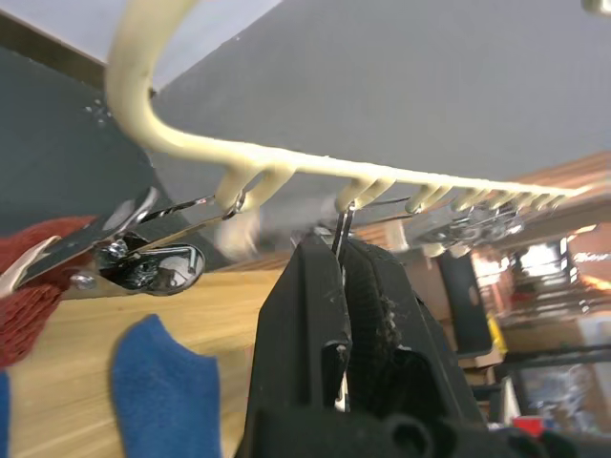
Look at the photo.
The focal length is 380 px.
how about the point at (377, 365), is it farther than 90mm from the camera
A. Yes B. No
B
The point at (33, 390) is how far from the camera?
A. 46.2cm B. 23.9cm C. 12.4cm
B
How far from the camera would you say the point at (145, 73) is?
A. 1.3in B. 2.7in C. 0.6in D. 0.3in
B
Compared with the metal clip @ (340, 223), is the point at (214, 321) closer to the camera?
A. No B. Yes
A
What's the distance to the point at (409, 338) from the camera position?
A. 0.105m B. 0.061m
B
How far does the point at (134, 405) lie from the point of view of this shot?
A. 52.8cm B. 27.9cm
B
